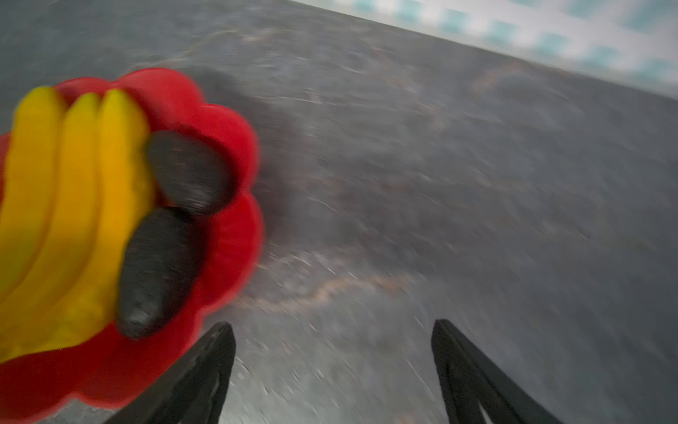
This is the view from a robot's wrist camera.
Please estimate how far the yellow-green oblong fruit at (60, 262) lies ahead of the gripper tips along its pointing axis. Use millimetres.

Measured along the approach axis, the fingertips are short of the yellow-green oblong fruit at (60, 262) by 87 millimetres.

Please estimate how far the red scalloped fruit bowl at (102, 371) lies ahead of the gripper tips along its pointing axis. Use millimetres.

Measured along the approach axis, the fingertips are short of the red scalloped fruit bowl at (102, 371) by 36 millimetres.

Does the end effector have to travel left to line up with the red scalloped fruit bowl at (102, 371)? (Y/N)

Y

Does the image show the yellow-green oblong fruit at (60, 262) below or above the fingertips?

The yellow-green oblong fruit at (60, 262) appears above the fingertips in the image.

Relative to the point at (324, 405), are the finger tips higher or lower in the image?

In the image, the finger tips appear higher than the point at (324, 405).

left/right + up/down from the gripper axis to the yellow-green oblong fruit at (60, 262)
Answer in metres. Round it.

In the end effector's frame, pointing the fingers straight at the yellow-green oblong fruit at (60, 262) calls for a shift of 0.21 metres left and 0.04 metres down.

